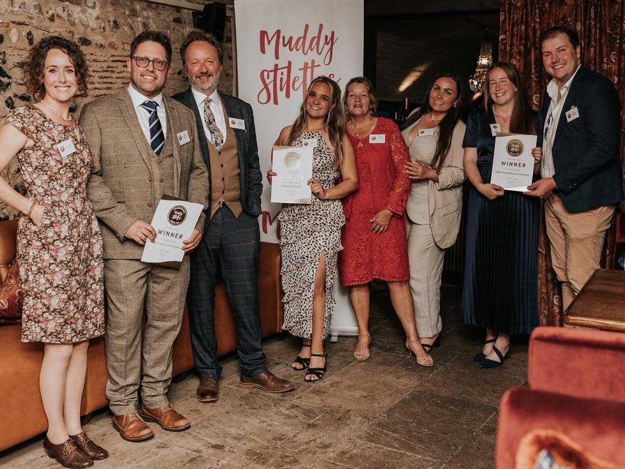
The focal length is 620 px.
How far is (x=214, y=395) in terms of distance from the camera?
3.43 metres

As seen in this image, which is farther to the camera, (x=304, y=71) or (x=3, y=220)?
(x=304, y=71)

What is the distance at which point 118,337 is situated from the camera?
296cm

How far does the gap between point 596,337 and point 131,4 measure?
3897 millimetres

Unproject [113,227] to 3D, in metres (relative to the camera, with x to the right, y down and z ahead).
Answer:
(-0.91, -0.03, 2.85)

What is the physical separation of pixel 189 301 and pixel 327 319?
0.94m

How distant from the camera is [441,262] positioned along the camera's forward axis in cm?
427

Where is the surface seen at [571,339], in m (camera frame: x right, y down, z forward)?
(0.62, 0.25, 1.49)

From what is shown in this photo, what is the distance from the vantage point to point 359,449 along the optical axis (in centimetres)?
288

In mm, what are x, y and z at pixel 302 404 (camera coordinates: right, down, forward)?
(-54, 926, 3392)

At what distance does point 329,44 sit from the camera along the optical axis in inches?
176

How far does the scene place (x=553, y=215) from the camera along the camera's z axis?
150 inches

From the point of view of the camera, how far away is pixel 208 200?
3.32 metres

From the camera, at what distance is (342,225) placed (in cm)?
388

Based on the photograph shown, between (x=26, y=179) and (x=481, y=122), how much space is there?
2.66 meters

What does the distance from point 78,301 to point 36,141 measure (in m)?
0.70

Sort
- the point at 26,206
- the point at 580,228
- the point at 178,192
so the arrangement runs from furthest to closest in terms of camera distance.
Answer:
the point at 580,228 > the point at 178,192 > the point at 26,206

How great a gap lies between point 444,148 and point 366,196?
1.96 feet

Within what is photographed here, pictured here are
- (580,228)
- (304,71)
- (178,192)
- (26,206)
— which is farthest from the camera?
(304,71)

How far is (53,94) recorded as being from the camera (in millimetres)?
2632

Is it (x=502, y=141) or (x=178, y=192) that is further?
(x=502, y=141)

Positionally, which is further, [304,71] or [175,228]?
[304,71]

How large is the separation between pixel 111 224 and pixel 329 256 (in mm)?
1412
